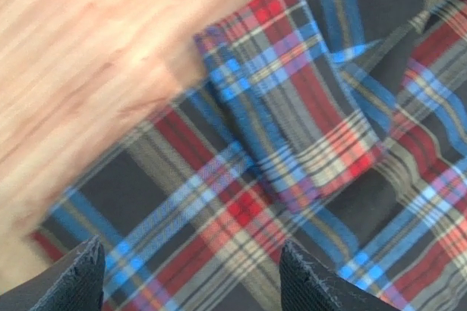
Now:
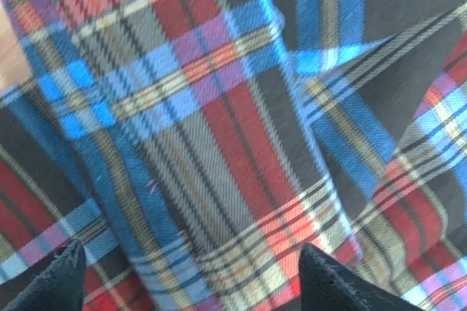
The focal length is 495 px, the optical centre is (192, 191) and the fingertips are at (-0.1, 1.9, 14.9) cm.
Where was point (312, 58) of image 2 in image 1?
[340, 54]
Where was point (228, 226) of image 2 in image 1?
[310, 138]
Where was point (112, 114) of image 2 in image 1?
[248, 83]
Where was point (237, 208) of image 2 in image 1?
[313, 128]
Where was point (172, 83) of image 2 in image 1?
[275, 65]
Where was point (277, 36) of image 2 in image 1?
[321, 40]
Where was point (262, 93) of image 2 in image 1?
[318, 68]
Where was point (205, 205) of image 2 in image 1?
[297, 127]
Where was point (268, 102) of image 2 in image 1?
[321, 73]
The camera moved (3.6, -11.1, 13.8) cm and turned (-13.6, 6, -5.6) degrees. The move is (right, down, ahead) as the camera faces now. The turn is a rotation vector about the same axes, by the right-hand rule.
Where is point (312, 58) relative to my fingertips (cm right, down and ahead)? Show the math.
In image 1: (340, 54)
Lens distortion: small
Without the rotation = (340, 54) rotated by (13.6, -6, 5.6) degrees = (316, -63)
Shift in y = -63 - 58 = -121 px
Pixels from centre = -63 - 191 = -254 px
Depth = (focal length * move down - pixels from centre * move ahead) / shift = (495 * (-11.1) - (-254) * 13.8) / (-121) = (-5494.5 - (-3505.2)) / (-121) = -1989.3 / (-121) = 16.4 cm
Right of the camera = (x - centre x) * depth / focal length = (312 - 192) * 16.4 / 495 = 4.0 cm
Down from the camera = (y - centre y) * depth / focal length = (58 - 191) * 16.4 / 495 = -4.4 cm
Offset = (right, down, depth) - fingertips = (4.0, -4.4, 16.4) - (-0.1, 1.9, 14.9) = (4.1, -6.3, 1.5) cm
Is that point where the fingertips would close? no
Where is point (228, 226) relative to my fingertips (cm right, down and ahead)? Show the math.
In image 1: (310, 138)
Lens distortion: small
Without the rotation = (310, 138) rotated by (13.6, -6, 5.6) degrees = (272, 26)
Shift in y = 26 - 226 = -200 px
Pixels from centre = 26 - 191 = -165 px
Depth = (focal length * move down - pixels from centre * move ahead) / shift = (495 * (-11.1) - (-165) * 13.8) / (-200) = (-5494.5 - (-2277)) / (-200) = -3217.5 / (-200) = 16.1 cm
Right of the camera = (x - centre x) * depth / focal length = (228 - 192) * 16.1 / 495 = 1.2 cm
Down from the camera = (y - centre y) * depth / focal length = (226 - 191) * 16.1 / 495 = 1.1 cm
Offset = (right, down, depth) - fingertips = (1.2, 1.1, 16.1) - (-0.1, 1.9, 14.9) = (1.3, -0.8, 1.2) cm
Is that point where the fingertips would close? maybe
